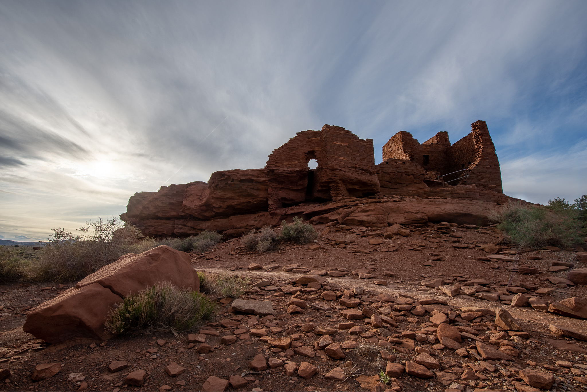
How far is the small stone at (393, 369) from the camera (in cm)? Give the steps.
Opposite edges: (385, 369), (404, 369)
Physical size ≈ 15.7 cm
Size in pixels = 404 − 385 = 19 px
Focal length ≈ 250 px
Depth = focal length × physical size / size in pixels = 250 × 15.7 / 19 = 206.6 cm
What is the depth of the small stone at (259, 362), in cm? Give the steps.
Opposite edges: (248, 365), (266, 365)
Physical size ≈ 16.2 cm
Size in pixels = 266 − 248 = 18 px
Depth = focal length × physical size / size in pixels = 250 × 16.2 / 18 = 225.0 cm
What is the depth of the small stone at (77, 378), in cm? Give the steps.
Opposite edges: (67, 377), (85, 377)
Physical size ≈ 14.4 cm
Size in pixels = 85 − 67 = 18 px
Depth = focal length × physical size / size in pixels = 250 × 14.4 / 18 = 200.0 cm
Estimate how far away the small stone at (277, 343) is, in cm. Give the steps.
Opposite edges: (267, 342), (291, 340)
Physical size ≈ 24.4 cm
Size in pixels = √((291 − 267)² + (342 − 340)²) = 24 px
Depth = focal length × physical size / size in pixels = 250 × 24.4 / 24 = 254.2 cm
